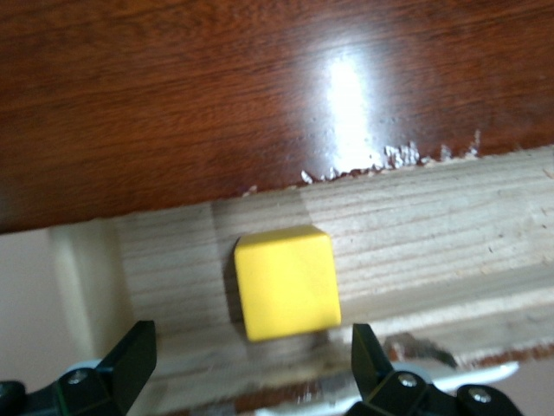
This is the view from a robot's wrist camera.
Prompt: In a straight line, how far is the yellow block from the fingertips?
Response: Around 3 centimetres to the yellow block.

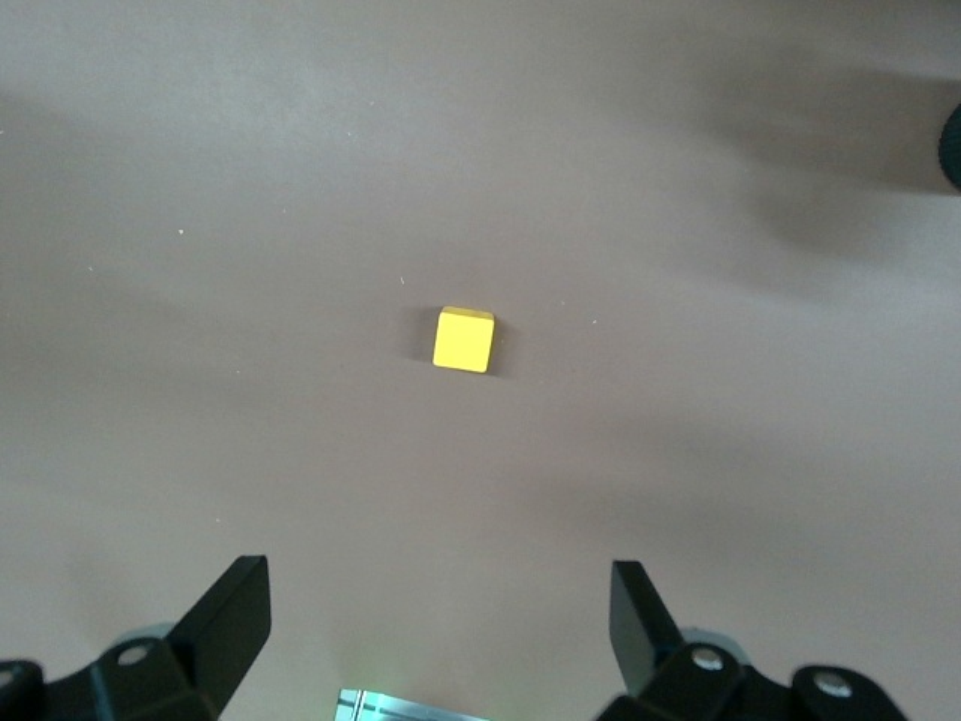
Prompt: In a straight line, how far is the yellow block from the fingertips?
Response: Around 37 centimetres to the yellow block.

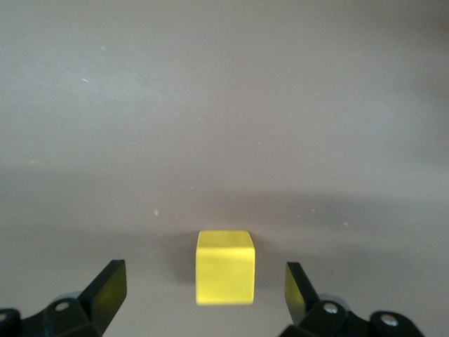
Prompt: In a straight line, how far is the yellow block from the fingertips?
Response: Around 6 centimetres to the yellow block.

